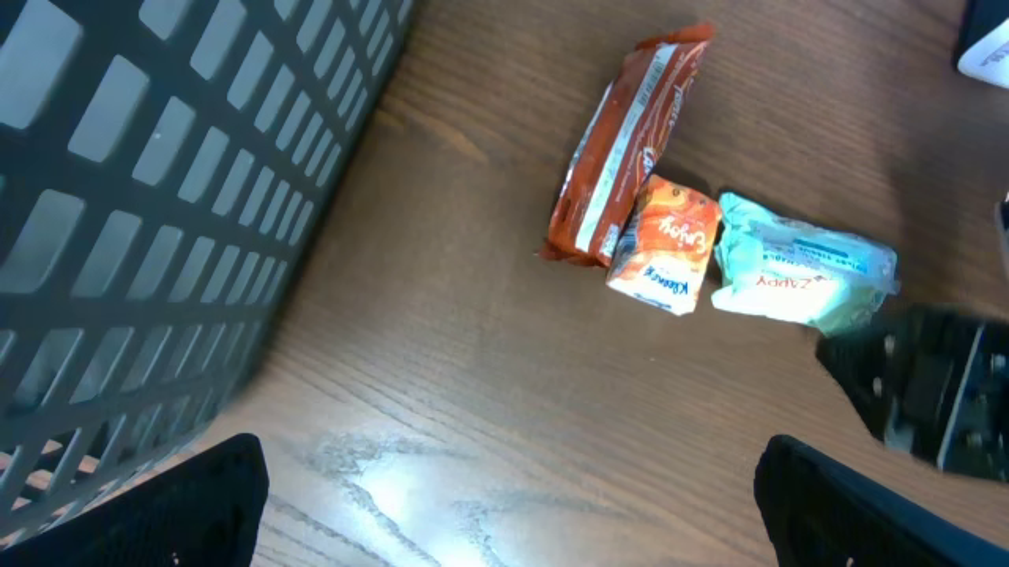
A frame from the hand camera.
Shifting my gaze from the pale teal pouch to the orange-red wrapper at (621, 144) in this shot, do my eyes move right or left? left
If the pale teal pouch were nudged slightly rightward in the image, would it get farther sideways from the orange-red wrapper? yes
